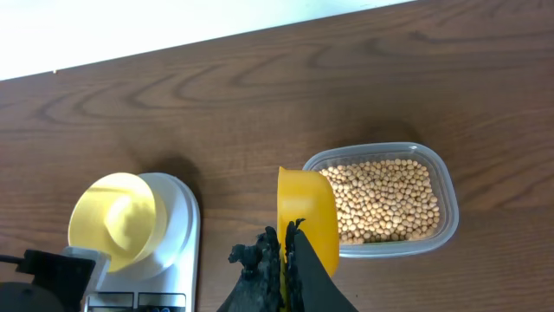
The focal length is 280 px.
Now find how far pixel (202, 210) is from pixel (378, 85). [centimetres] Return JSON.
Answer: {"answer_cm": 32.2}
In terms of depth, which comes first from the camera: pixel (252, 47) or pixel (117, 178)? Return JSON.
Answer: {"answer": "pixel (117, 178)"}
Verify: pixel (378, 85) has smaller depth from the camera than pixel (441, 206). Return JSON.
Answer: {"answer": false}
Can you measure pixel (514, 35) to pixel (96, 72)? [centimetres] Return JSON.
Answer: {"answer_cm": 72.6}
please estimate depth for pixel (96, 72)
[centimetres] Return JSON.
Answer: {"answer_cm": 55.2}
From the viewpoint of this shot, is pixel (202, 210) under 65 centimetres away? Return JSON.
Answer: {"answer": true}
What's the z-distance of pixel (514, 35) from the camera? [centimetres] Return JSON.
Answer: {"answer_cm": 41.8}
